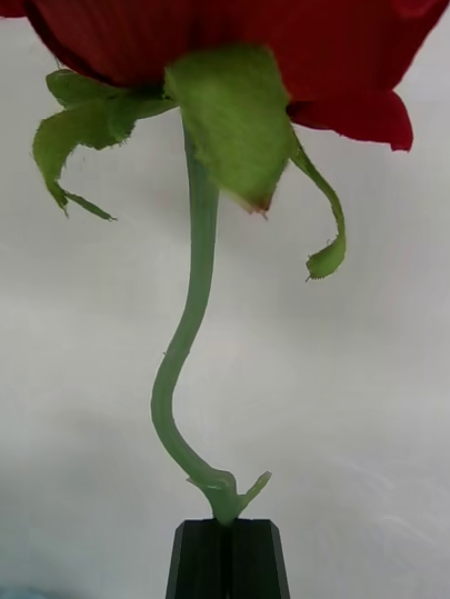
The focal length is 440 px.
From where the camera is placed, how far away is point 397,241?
14.8cm

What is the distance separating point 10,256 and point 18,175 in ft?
0.090

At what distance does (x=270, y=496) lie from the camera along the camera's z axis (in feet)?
0.528

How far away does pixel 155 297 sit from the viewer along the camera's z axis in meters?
0.151

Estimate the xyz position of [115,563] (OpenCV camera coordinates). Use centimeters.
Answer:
(-4.3, 10.4, 16.5)

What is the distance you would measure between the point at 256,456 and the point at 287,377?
3.2cm

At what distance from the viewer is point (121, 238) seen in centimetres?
14.9

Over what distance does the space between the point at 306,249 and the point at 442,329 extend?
5.6cm

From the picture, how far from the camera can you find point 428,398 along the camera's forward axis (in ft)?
0.509

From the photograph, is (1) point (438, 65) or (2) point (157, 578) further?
(2) point (157, 578)

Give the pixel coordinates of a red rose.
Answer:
(226, 13)

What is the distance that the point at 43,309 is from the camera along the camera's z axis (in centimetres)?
15.2

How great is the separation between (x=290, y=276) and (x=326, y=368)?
3.5cm

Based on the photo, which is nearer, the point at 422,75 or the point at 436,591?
the point at 422,75

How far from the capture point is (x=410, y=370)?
15.4 centimetres

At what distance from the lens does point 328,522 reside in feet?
0.532

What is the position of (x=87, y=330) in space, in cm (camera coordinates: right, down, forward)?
(-4.9, 1.1, 15.3)

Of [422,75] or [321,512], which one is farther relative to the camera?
[321,512]
